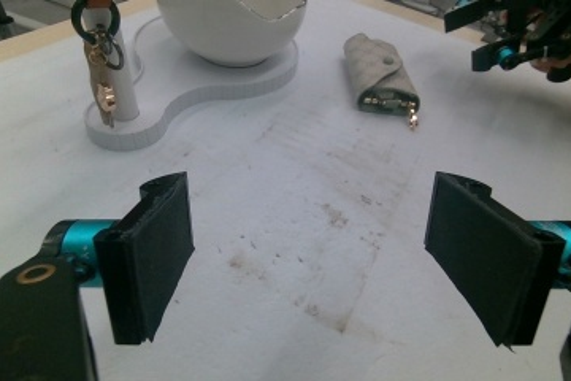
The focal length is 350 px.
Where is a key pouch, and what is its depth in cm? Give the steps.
Location: (384, 91)
Endpoints: (353, 88), (401, 66)
Apparent size = sqrt((401 - 353)^2 + (88 - 66)^2) = 53 px
True size: about 5.3 cm
Distance = focal length * true size / apparent size = 350 * 5.3 / 53 = 35.0 cm
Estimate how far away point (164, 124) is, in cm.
26.9
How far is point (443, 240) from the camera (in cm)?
9.8
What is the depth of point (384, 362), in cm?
17.6
